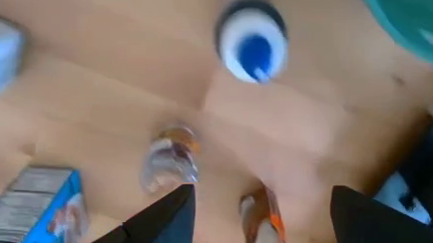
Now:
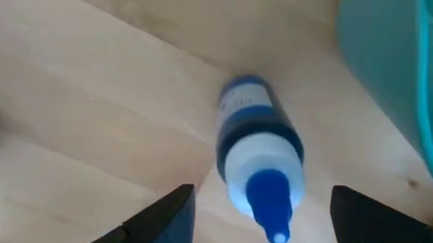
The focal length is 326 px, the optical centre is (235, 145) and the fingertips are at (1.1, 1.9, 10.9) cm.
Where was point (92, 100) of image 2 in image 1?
[107, 14]
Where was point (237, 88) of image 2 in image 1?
out of view
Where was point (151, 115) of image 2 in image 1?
[159, 25]
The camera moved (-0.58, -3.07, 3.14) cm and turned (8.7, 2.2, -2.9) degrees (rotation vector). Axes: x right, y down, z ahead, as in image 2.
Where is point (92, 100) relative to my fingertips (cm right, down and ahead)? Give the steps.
Same point in image 1: (107, 14)
Lens distortion: small
Without the rotation = (107, 14) rotated by (-8.7, -2.2, 2.9) degrees = (104, 61)
Parallax in y = 61 - 100 = -39 px
Pixels from centre = 61 - 145 = -84 px
Depth = (focal length · move down - pixels from centre · move ahead) / parallax = (326 · (-3.07) - (-84) · 3.14) / (-39) = (-1000.82 - (-263.76)) / (-39) = -737.06 / (-39) = 18.9 cm
Right of the camera = (x - centre x) · depth / focal length = (92 - 235) · 18.9 / 326 = -8.3 cm
Down from the camera = (y - centre y) · depth / focal length = (100 - 145) · 18.9 / 326 = -2.6 cm
Offset = (right, down, depth) - fingertips = (-8.3, -2.6, 18.9) - (1.1, 1.9, 10.9) = (-9.4, -4.5, 8.0) cm
Between the fingers? no
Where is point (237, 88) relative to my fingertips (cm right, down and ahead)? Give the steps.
Same point in image 1: out of view, so can't triangulate
Estimated depth ≈ 16.5 cm
Right of the camera = (x - centre x) · depth / focal length = (237 - 235) · 16.5 / 326 = 0.1 cm
Down from the camera = (y - centre y) · depth / focal length = (88 - 145) · 16.5 / 326 = -2.9 cm
Offset = (right, down, depth) - fingertips = (0.1, -2.9, 16.5) - (1.1, 1.9, 10.9) = (-1.0, -4.8, 5.6) cm
Between the fingers? no
